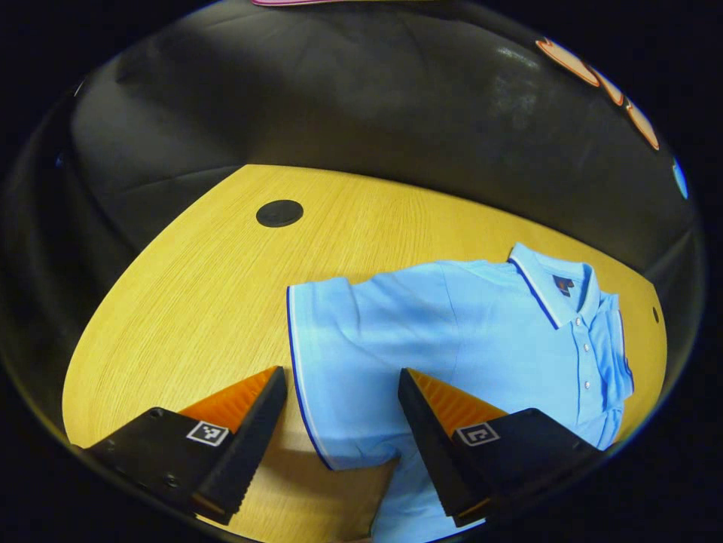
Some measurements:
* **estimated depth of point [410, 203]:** 29.1 centimetres
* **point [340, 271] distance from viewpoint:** 20.0 centimetres
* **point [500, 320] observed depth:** 17.7 centimetres
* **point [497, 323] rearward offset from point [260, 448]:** 9.8 centimetres
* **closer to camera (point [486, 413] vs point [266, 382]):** point [486, 413]
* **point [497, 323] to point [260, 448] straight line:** 19.4 centimetres
